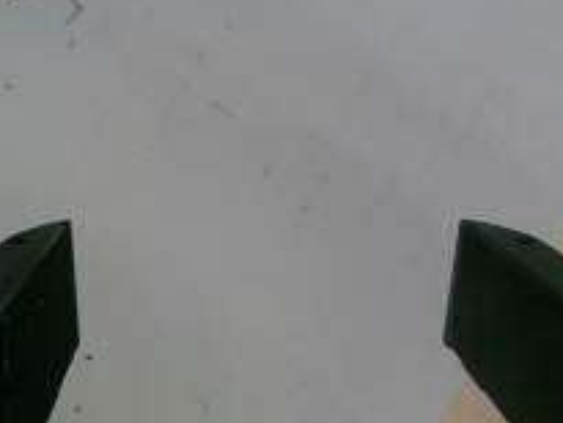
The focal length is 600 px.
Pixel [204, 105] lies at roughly 0.314 m from the camera.
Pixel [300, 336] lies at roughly 0.310 m from the camera.
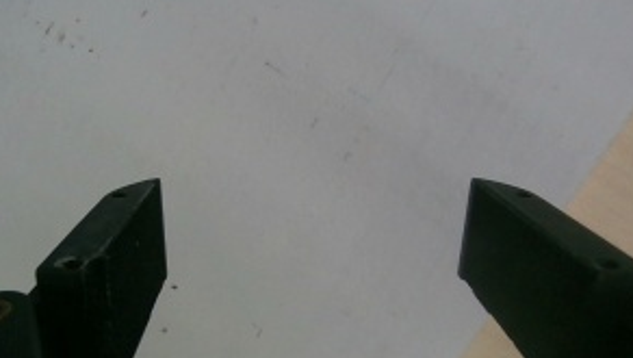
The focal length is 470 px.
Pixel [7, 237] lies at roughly 0.286 m from the camera.
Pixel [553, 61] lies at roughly 0.271 m from the camera.
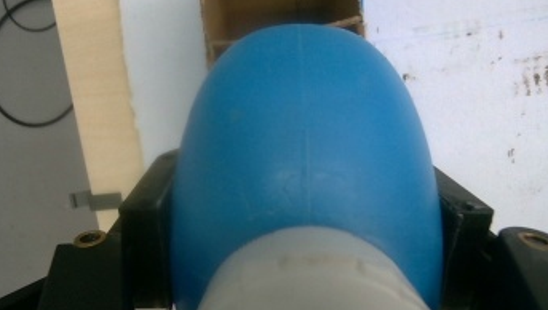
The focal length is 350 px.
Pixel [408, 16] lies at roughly 0.371 m from the camera.
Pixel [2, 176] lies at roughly 1.090 m from the camera.
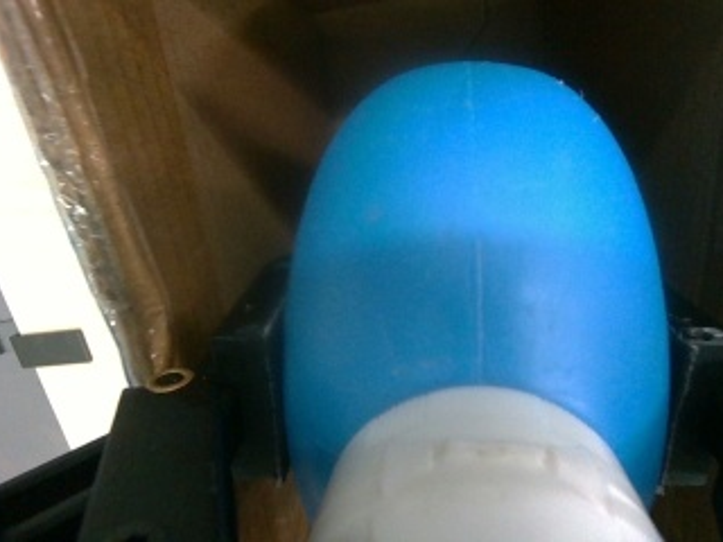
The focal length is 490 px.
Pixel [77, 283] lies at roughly 0.282 m from the camera.
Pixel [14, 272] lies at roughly 0.287 m from the camera.
